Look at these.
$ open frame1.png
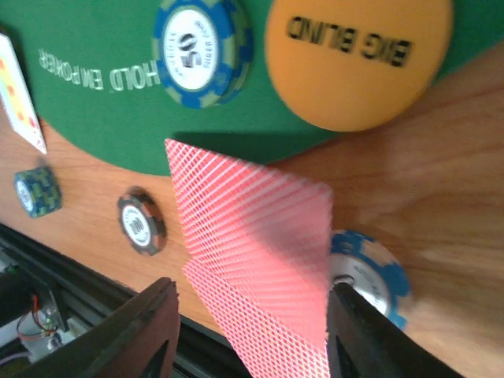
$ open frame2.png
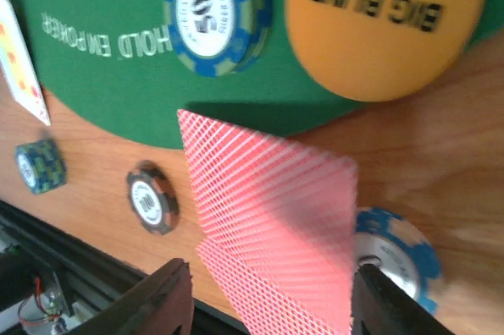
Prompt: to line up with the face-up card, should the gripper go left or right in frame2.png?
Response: Left.

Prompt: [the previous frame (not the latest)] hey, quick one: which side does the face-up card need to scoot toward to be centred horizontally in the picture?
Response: Right.

